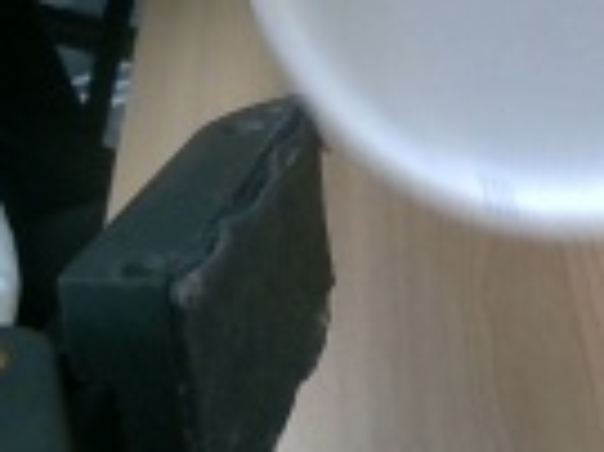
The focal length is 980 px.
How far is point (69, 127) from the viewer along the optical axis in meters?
0.434

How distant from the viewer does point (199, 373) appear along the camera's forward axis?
2.92 inches

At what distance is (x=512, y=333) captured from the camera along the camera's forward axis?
23.8cm

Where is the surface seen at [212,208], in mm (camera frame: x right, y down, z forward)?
(-7, -2, 81)

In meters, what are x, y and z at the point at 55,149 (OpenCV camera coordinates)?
(-0.094, -0.032, 0.425)

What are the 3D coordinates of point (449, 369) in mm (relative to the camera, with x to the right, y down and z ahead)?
(36, 35, 240)

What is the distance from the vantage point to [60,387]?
2.89 inches

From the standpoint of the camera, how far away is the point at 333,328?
0.864 feet

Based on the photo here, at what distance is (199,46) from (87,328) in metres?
0.291

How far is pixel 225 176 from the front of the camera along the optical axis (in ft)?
0.283

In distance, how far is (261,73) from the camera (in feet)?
1.099

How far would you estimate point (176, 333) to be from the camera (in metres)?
0.072

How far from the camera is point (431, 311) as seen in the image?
252 mm

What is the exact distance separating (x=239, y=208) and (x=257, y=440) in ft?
0.063
